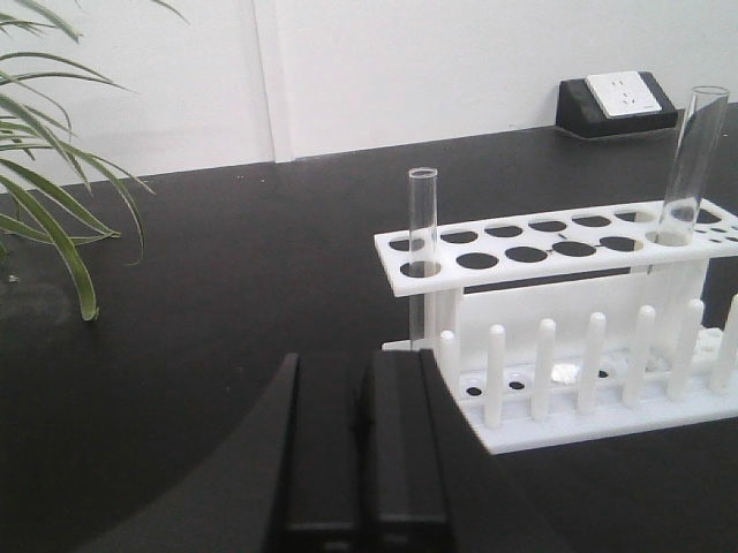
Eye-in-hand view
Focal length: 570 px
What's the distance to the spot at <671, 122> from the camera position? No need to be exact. 86 cm
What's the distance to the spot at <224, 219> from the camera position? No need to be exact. 66 cm
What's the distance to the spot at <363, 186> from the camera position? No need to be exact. 73 cm
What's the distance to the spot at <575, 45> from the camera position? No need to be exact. 87 cm
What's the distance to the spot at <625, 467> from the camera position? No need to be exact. 31 cm
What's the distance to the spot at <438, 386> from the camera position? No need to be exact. 10 cm
